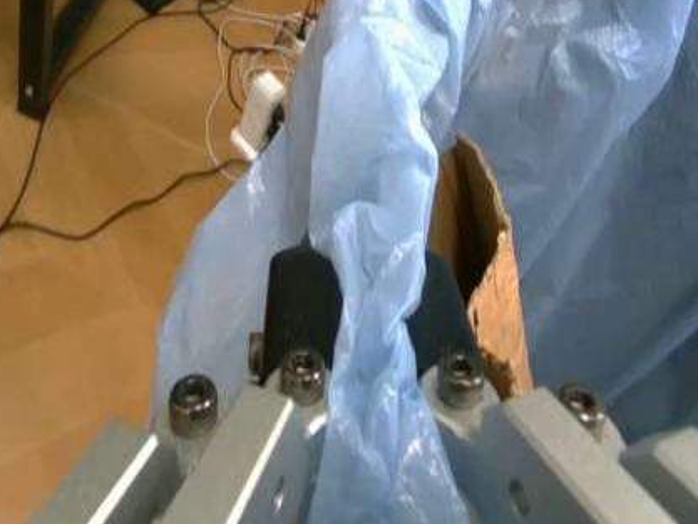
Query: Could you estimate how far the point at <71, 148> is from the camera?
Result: 115.4cm
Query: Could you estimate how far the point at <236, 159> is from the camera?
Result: 137.2cm
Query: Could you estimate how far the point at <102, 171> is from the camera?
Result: 116.5cm
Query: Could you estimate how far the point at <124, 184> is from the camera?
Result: 117.4cm
